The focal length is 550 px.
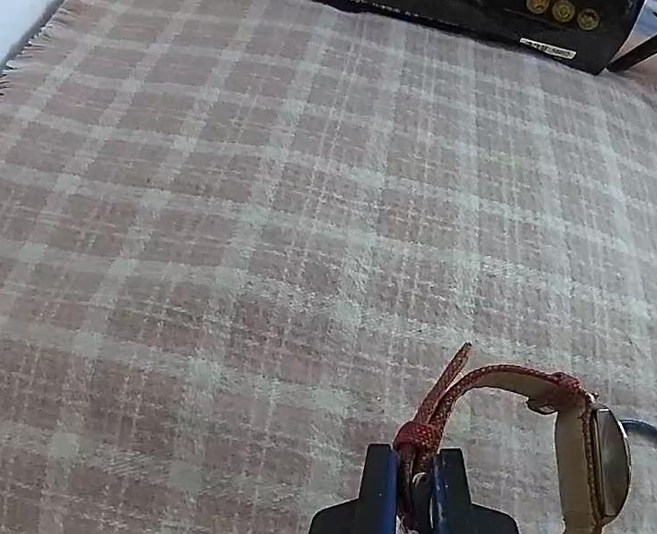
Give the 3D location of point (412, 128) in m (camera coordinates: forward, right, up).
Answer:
(0.300, 0.045, 0.078)

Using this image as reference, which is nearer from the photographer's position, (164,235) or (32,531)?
(32,531)

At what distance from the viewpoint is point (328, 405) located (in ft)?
0.67

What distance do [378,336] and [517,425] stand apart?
0.07m

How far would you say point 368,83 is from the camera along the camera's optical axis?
1.041 ft

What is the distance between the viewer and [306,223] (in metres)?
0.25

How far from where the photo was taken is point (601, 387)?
0.736 feet

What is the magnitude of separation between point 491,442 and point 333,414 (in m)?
0.06

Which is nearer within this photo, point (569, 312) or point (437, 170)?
point (569, 312)

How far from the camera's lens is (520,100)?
33.7 cm

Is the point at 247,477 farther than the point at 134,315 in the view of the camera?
No

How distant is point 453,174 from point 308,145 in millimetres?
77

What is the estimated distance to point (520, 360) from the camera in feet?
0.74

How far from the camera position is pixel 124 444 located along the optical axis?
0.601 ft

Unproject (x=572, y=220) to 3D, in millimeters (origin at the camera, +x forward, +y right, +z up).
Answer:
(279, 131, 27)

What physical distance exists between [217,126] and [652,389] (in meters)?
0.25

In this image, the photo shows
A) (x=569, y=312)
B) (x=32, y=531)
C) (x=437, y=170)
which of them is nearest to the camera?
(x=32, y=531)

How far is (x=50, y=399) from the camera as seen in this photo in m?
0.19

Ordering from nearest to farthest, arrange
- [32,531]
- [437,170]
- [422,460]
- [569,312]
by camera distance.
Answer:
[422,460] < [32,531] < [569,312] < [437,170]

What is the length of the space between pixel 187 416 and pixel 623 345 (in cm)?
20.0

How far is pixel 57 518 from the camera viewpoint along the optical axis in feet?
0.54

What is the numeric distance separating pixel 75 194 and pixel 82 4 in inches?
7.33

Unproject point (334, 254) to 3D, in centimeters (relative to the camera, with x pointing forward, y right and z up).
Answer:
(24.2, 0.3, 0.5)
